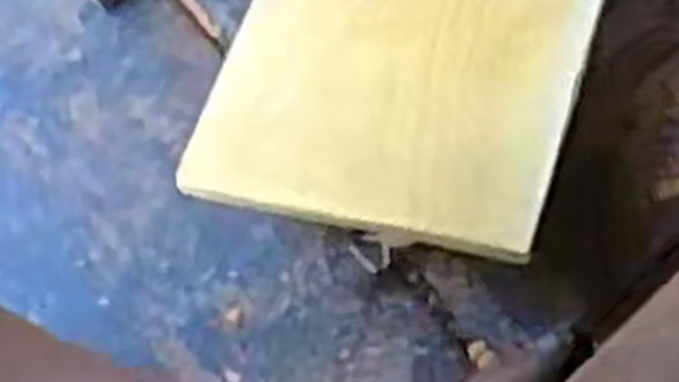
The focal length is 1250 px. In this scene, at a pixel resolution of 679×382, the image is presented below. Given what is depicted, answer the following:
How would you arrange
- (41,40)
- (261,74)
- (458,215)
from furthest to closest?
(41,40) > (261,74) > (458,215)

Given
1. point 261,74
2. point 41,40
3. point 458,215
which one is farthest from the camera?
point 41,40

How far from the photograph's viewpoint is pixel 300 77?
0.643 metres

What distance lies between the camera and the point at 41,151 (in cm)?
71.6

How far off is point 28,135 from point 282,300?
177 mm

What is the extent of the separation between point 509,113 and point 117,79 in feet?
0.797

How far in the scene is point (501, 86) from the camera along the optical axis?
615 mm

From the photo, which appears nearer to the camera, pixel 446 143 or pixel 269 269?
pixel 446 143

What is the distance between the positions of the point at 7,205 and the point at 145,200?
0.259ft

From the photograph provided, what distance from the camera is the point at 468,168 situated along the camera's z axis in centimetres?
59.8

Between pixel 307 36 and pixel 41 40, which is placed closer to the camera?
pixel 307 36

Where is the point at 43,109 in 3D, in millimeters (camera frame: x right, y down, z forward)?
(-171, -47, 721)

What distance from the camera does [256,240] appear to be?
692 mm

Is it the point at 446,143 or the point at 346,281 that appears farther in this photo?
the point at 346,281

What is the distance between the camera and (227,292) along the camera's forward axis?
0.690m

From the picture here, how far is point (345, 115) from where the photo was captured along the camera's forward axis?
0.626 m

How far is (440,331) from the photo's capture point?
0.674 meters

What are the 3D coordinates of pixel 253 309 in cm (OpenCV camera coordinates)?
(-4.7, 6.5, 68.7)

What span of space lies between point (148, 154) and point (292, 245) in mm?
100

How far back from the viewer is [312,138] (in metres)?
0.622

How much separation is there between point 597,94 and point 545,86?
113mm

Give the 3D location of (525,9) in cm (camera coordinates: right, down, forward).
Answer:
(9.5, -9.3, 63.2)

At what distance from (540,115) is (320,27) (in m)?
0.131
